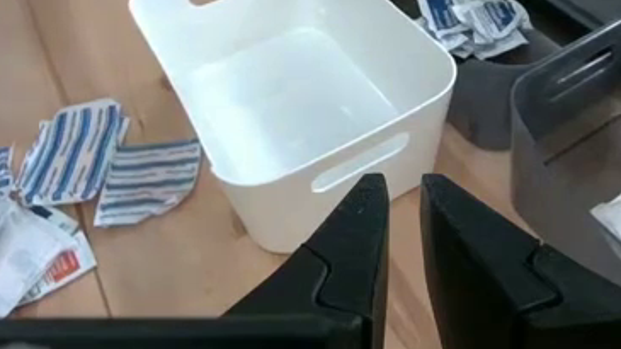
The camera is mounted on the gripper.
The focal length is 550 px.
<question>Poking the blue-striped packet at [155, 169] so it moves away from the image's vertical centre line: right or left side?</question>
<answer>Right</answer>
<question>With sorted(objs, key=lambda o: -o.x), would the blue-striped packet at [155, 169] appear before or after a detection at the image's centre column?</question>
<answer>After</answer>
